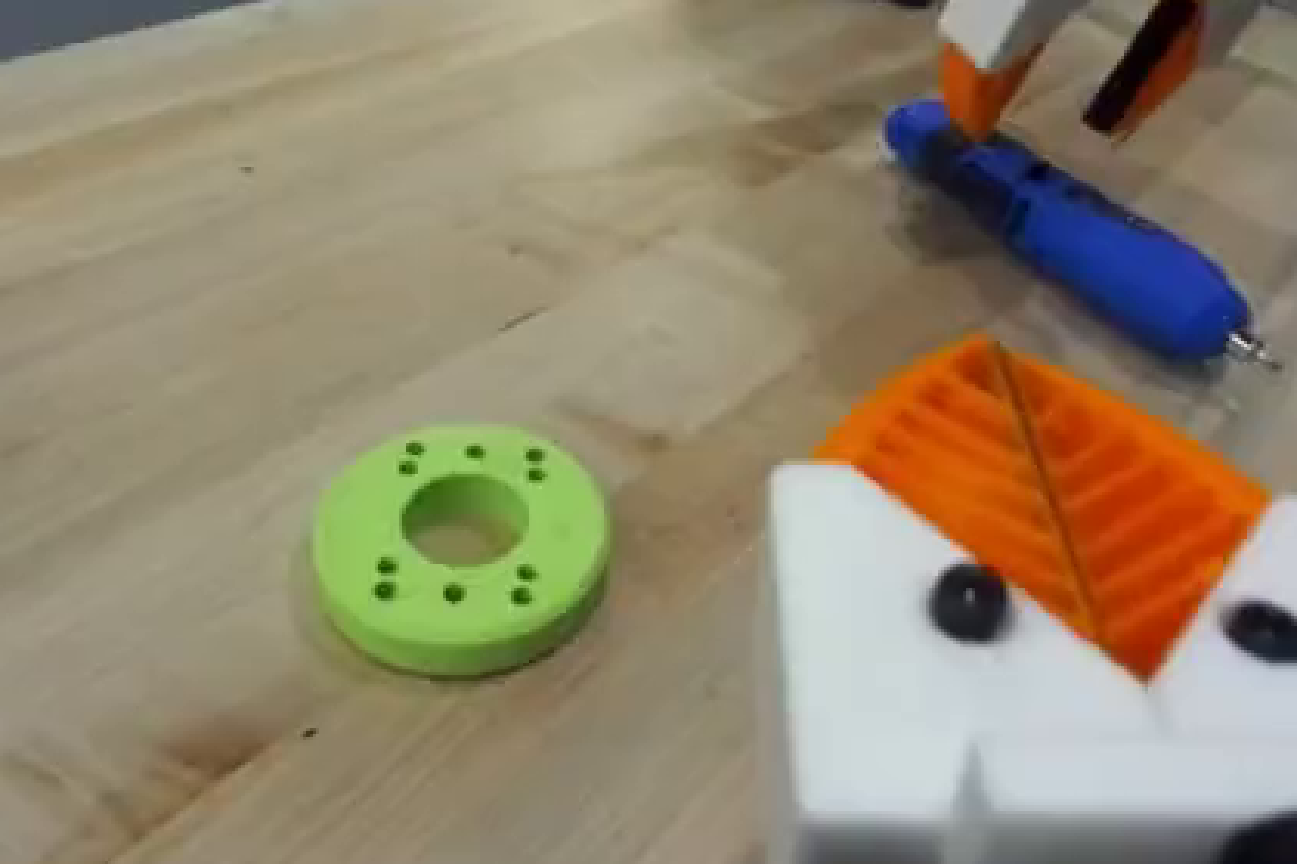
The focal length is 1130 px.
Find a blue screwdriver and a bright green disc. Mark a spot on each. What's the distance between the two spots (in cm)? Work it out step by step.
Blue screwdriver: at (1149, 283), depth ≈ 47.9 cm
Bright green disc: at (441, 617), depth ≈ 31.3 cm
Offset across the image ≈ 27.9 cm
Depth offset = 47.9 − 31.3 = 16.6 cm
Straight-line distance = √(offset across the image² + depth offset²) = √(27.9² + 16.6²) = 32.5 cm
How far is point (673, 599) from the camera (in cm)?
35.5
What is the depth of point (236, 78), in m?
0.581
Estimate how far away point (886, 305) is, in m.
0.499
